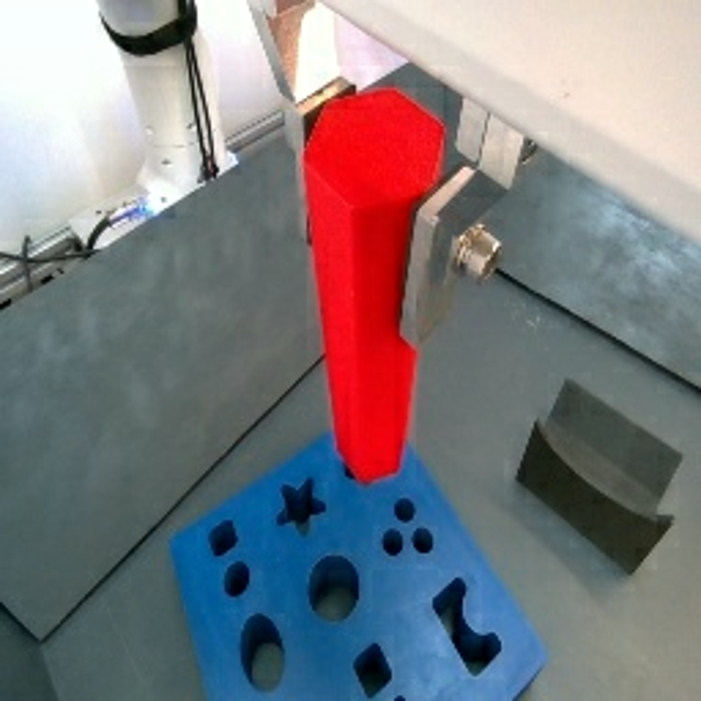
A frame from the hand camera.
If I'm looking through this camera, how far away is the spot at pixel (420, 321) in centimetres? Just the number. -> 13.3
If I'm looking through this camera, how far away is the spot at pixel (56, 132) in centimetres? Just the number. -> 74.8
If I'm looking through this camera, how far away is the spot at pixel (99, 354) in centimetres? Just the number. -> 41.8
